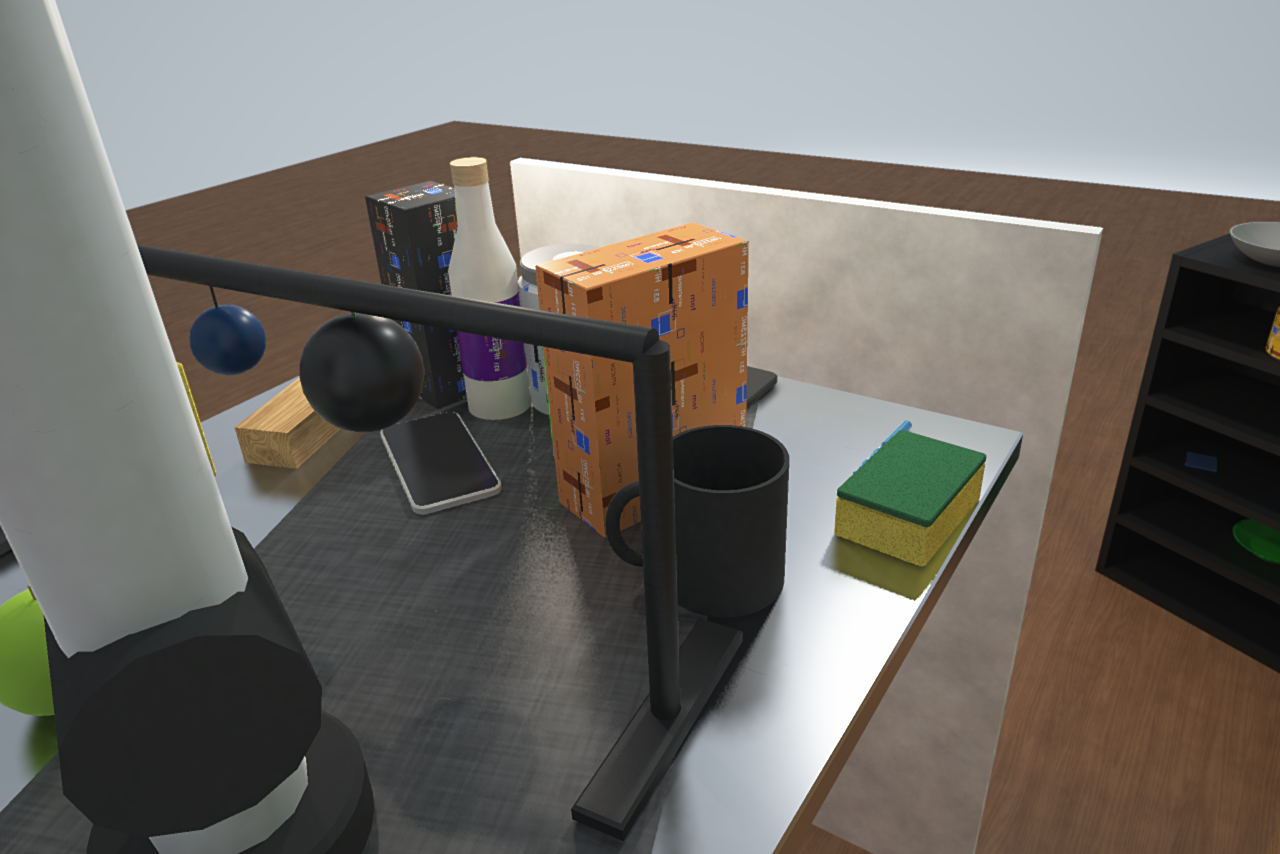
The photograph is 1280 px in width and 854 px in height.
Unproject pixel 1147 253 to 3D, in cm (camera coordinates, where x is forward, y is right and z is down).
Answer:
(355.6, 195.1, -66.7)

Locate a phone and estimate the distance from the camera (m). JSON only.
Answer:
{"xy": [439, 463], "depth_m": 0.783}

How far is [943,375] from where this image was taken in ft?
3.210

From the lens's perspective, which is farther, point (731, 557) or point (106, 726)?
point (731, 557)

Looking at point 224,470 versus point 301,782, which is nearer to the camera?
point 301,782

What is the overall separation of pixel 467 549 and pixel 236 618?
1.027 feet

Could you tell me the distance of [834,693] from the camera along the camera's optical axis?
54.9 centimetres

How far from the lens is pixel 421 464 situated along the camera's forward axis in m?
0.783

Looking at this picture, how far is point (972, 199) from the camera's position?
4289mm

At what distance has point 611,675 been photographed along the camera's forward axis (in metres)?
0.568

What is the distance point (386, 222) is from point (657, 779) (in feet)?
1.808

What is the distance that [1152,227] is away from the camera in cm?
382.5

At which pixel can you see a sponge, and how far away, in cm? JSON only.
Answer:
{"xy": [909, 496], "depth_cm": 65.5}

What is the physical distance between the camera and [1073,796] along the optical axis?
143.9cm

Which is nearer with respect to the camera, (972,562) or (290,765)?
(290,765)

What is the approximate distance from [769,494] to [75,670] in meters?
0.372

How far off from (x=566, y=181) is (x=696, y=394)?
0.548 metres

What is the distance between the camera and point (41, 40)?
0.937 ft

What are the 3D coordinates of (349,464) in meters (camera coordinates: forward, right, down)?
(0.804, -0.252, 0.033)
